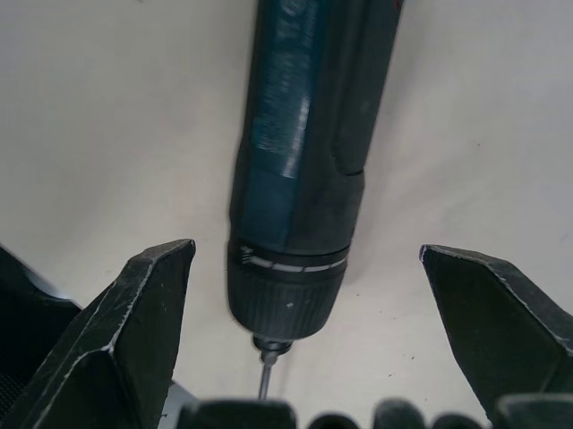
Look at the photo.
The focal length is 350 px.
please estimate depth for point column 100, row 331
59 millimeters
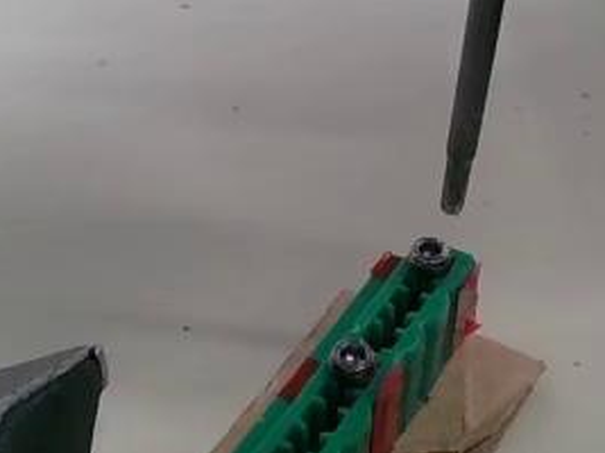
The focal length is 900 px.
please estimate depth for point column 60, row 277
133 millimeters
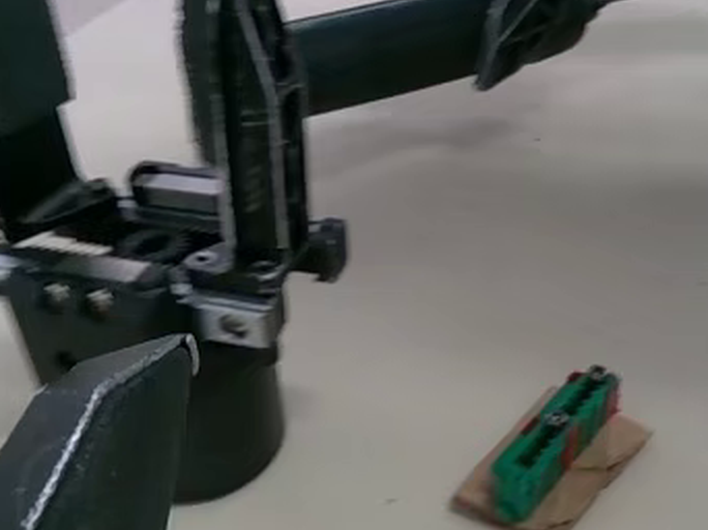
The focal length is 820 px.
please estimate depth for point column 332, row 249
185 millimeters
